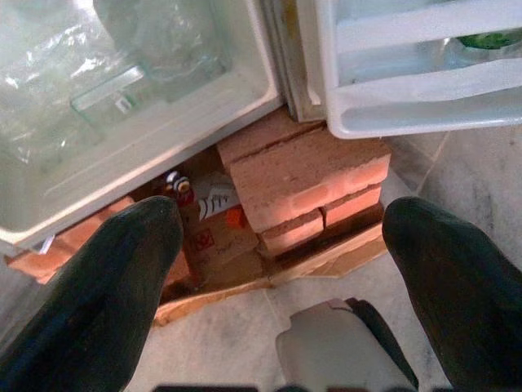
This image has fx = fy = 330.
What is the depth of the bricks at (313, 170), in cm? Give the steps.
Real size ≈ 19.0 cm
Edges: (240, 200), (383, 142)
Apparent size = √((383 - 240)² + (200 - 142)²) = 154 px
Distance = focal length × real size / apparent size = 330 × 19.0 / 154 = 40.7 cm
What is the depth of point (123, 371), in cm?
6.8
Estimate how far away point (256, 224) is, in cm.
42.7
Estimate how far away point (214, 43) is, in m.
0.45
